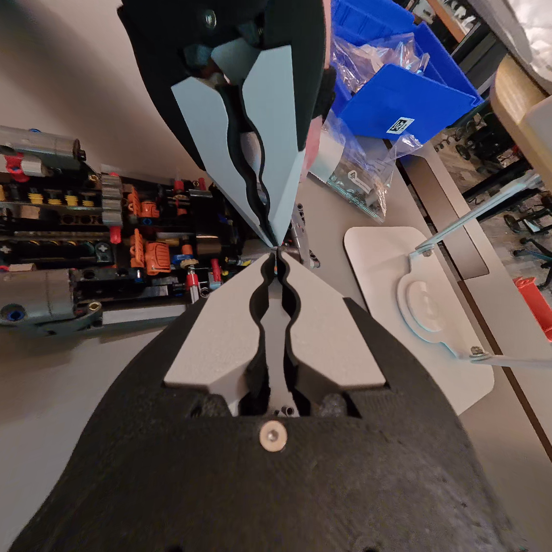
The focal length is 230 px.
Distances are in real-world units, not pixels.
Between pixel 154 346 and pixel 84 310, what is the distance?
0.322ft

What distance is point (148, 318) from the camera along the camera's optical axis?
0.150m

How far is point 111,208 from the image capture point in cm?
12.5

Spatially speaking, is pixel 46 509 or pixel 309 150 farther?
pixel 309 150

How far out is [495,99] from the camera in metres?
0.176

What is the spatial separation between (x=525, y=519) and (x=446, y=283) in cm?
25.0

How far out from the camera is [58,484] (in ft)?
0.154

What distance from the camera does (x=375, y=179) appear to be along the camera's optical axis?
312 millimetres

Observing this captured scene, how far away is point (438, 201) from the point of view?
420mm

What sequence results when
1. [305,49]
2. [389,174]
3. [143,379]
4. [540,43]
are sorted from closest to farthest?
1. [143,379]
2. [305,49]
3. [540,43]
4. [389,174]

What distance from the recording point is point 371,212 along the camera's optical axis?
310 mm

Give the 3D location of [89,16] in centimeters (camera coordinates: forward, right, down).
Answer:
(24.5, -19.7, -27.4)

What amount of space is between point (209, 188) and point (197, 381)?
0.521 ft

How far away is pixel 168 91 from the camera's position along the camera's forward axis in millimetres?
117

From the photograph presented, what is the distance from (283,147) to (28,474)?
0.209 metres

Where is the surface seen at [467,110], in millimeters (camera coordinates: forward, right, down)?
(413, 341, -295)

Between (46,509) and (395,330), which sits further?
(395,330)
